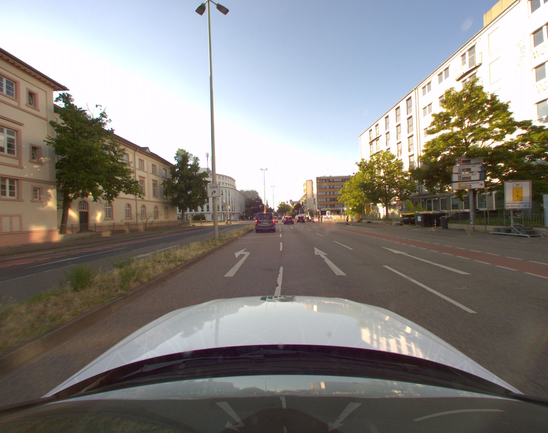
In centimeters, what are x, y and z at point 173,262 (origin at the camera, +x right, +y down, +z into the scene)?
(-298, 136, 634)

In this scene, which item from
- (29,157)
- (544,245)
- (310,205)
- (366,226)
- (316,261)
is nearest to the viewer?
(316,261)

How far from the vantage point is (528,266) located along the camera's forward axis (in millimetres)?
5889

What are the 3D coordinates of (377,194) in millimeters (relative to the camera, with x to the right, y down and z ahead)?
(13423, -2811, 27687)

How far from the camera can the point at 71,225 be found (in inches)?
905

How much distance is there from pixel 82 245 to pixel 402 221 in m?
30.7

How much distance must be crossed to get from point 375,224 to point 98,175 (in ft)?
104

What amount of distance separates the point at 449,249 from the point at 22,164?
26.6 m

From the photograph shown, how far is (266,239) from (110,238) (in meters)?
16.8

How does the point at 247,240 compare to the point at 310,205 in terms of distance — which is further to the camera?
the point at 310,205

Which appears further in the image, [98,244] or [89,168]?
[89,168]

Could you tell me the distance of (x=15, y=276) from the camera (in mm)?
6673

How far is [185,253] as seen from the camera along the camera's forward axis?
25.7ft

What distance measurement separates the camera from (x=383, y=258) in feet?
23.9

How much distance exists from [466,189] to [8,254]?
30.6m

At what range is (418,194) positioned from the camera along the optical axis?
29998 millimetres

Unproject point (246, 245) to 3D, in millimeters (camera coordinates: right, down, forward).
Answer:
(-1472, 1534, 11486)

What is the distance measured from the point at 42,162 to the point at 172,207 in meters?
23.9

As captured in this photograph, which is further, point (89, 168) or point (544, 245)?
point (89, 168)

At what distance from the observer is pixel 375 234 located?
1591cm

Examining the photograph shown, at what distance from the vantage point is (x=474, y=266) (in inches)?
240

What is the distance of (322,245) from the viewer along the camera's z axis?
434 inches

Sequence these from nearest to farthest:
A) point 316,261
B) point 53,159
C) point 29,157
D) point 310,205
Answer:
point 316,261
point 29,157
point 53,159
point 310,205
